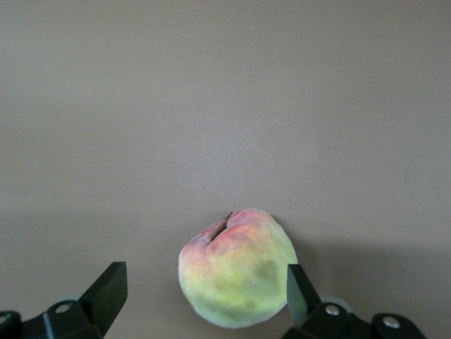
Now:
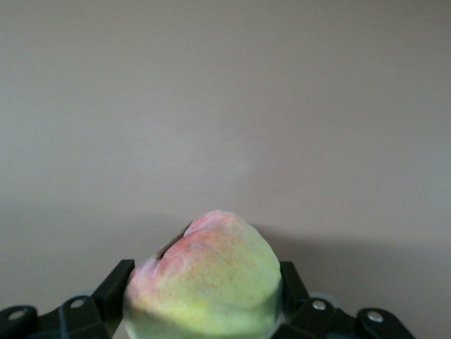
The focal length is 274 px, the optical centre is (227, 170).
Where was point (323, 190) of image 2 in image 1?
[392, 169]
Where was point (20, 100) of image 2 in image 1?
[94, 99]
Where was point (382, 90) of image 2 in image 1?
out of view
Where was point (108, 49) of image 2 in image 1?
[170, 45]
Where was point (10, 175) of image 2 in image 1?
[88, 167]
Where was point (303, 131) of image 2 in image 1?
[367, 111]
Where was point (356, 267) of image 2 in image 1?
[433, 247]
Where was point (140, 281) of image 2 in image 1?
moved
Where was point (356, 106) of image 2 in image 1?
[424, 83]
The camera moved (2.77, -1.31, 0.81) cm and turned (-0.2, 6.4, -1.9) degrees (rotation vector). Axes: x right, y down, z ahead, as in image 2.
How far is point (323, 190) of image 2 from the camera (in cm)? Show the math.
Match in image 1: (392, 169)
Lens distortion: small
Corrected for the turn = (392, 169) rotated by (0.2, -6.4, 1.9) degrees = (353, 173)
Shift in x = 353 − 323 = 30 px
Pixels from centre = 353 − 227 = 126 px
Depth = (focal length × move right − pixels from centre × move ahead) ÷ shift = (274 × 2.77 − 126 × 0.81) ÷ 30 = (758.98 − 102.06) ÷ 30 = 656.92 ÷ 30 = 21.9 cm
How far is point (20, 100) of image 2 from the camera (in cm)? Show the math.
Match in image 1: (94, 99)
Lens distortion: small
Corrected for the turn = (94, 99) rotated by (0.2, -6.4, 1.9) degrees = (56, 88)
Shift in x = 56 − 20 = 36 px
Pixels from centre = 56 − 227 = -171 px
Depth = (focal length × move right − pixels from centre × move ahead) ÷ shift = (274 × 2.77 − (-171) × 0.81) ÷ 36 = (758.98 − (-138.51)) ÷ 36 = 897.49 ÷ 36 = 24.9 cm
